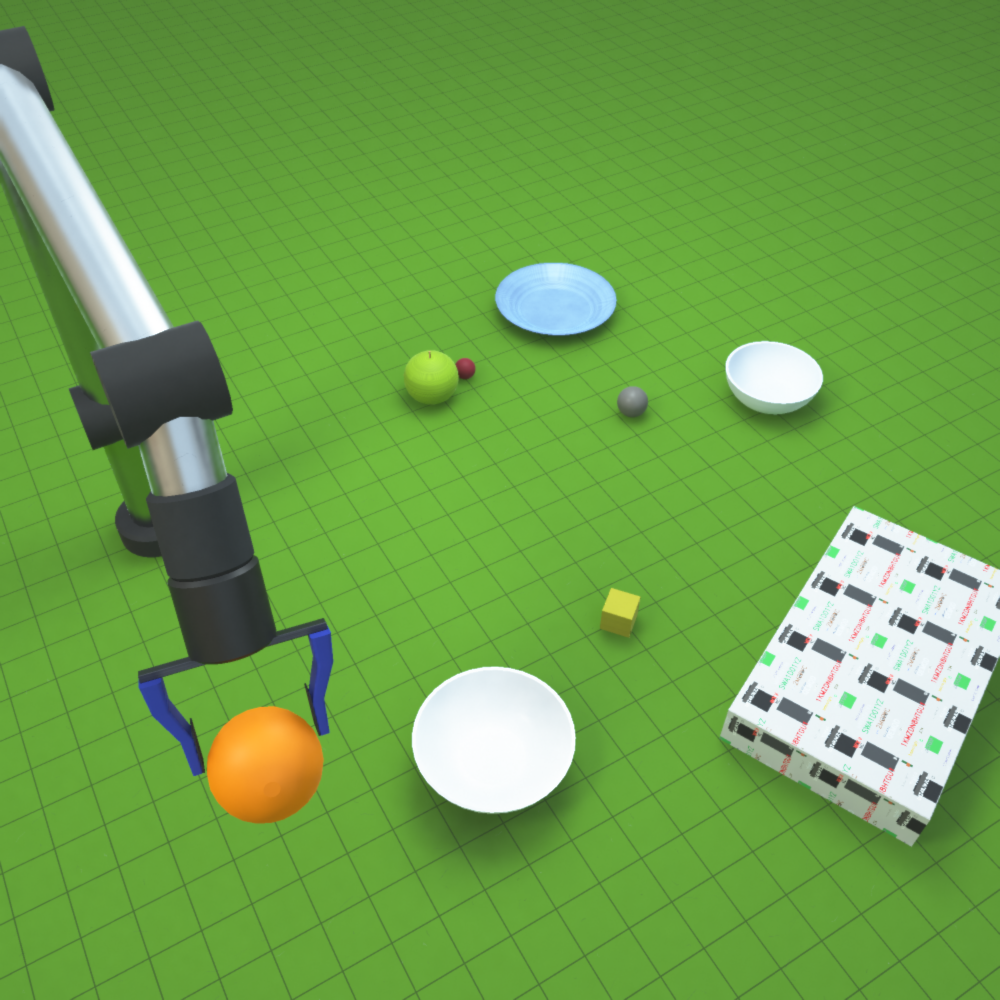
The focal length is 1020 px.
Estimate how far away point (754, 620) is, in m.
1.10
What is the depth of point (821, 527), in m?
1.19
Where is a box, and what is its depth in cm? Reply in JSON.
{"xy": [875, 674], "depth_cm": 99.0}
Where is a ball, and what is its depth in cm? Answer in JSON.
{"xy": [465, 368], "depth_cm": 134.9}
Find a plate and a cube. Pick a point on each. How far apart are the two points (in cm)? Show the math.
Plate: at (555, 298), depth ≈ 148.8 cm
Cube: at (619, 612), depth ≈ 106.7 cm
Gap in the image plane ≈ 41.4 cm
Depth gap = 148.8 − 106.7 = 42.1 cm
Total distance = √(gap in the image plane² + depth gap²) = √(41.4² + 42.1²) = 59.0 cm
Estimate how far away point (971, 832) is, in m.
0.94
